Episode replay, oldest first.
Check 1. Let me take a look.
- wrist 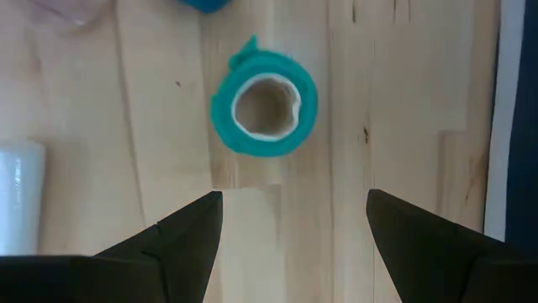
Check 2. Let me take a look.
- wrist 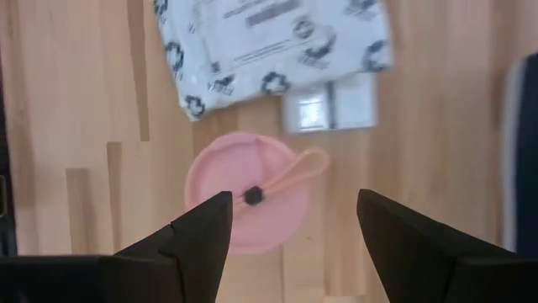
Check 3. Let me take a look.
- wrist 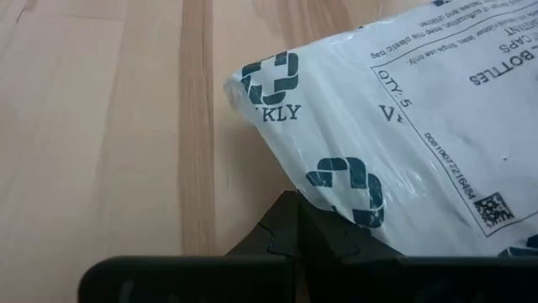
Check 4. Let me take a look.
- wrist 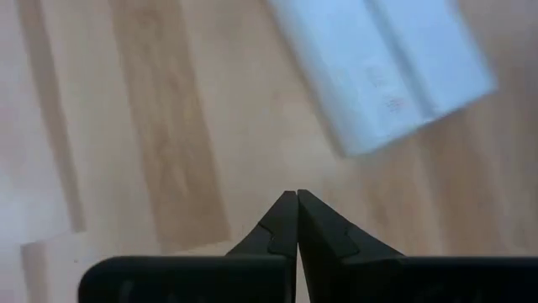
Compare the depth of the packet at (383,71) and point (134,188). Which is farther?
point (134,188)
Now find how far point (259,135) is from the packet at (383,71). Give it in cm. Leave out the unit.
8.1
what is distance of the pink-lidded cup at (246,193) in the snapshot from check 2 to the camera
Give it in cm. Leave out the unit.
18.7
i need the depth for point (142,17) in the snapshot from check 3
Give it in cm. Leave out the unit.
13.4
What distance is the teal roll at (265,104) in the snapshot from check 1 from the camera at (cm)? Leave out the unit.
16.7
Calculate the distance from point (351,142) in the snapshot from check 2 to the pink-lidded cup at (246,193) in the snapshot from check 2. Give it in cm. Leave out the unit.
14.5
